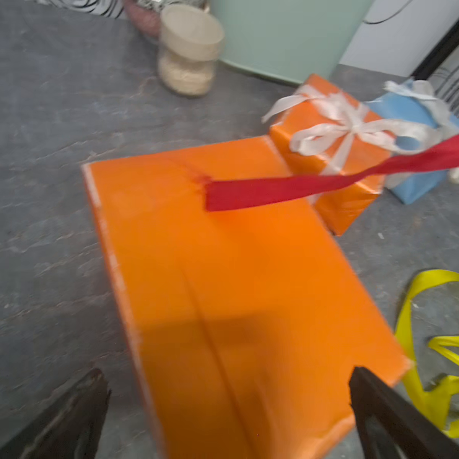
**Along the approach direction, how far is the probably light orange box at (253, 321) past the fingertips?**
3.9 centimetres

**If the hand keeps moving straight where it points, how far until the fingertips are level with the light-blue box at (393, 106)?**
32.8 centimetres

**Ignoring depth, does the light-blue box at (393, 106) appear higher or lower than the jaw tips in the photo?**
Higher

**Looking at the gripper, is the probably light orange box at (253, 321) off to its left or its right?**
Right

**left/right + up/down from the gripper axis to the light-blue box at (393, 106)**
Right 23.2 centimetres, then up 7.4 centimetres

